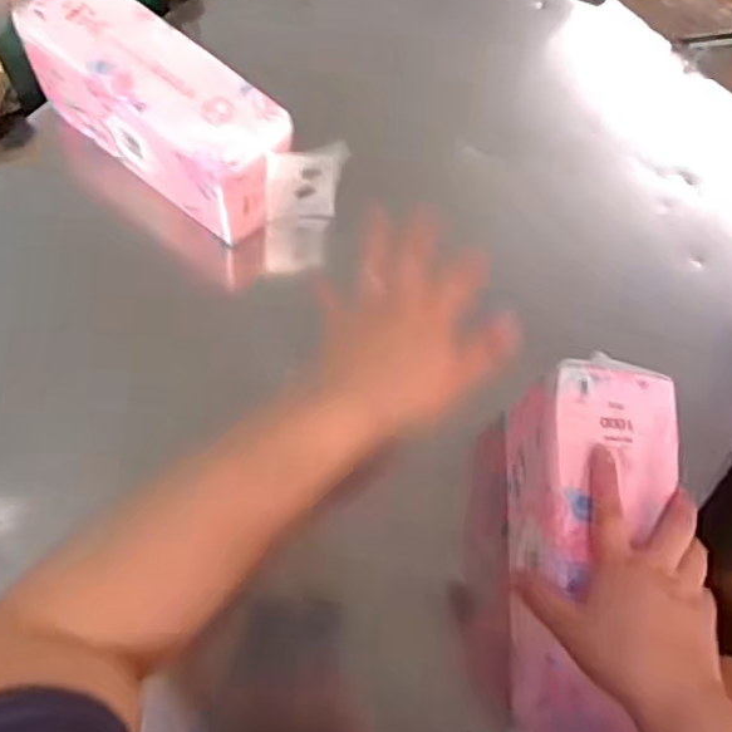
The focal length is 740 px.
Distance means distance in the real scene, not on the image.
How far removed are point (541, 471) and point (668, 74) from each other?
513mm

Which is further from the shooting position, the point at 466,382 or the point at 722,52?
the point at 722,52

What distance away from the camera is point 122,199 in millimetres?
714

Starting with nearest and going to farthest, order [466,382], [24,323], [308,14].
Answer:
[466,382] < [24,323] < [308,14]

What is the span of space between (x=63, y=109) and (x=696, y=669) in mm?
692

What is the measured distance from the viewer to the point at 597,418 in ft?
1.865

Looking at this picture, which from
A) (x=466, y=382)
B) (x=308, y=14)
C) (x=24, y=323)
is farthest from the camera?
(x=308, y=14)

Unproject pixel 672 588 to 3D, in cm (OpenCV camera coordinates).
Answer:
(18.6, 13.3, 50.1)

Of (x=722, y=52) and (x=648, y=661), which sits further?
(x=722, y=52)

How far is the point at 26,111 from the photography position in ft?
2.331

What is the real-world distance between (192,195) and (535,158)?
14.75 inches

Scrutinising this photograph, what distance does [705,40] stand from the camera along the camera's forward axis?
84.2cm

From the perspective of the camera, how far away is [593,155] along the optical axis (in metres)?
0.803

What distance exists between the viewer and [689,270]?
0.749 metres

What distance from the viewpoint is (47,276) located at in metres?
0.670

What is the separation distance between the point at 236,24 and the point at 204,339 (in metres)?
0.354

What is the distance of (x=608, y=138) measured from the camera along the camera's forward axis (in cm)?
81.5

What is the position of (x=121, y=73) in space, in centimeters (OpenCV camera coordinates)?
(-21.0, -25.1, 58.9)

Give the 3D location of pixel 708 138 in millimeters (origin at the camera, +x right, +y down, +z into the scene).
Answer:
(363, -249, 820)

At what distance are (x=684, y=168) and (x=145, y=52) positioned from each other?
1.888 feet

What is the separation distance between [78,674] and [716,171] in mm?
773

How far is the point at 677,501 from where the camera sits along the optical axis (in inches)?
21.71
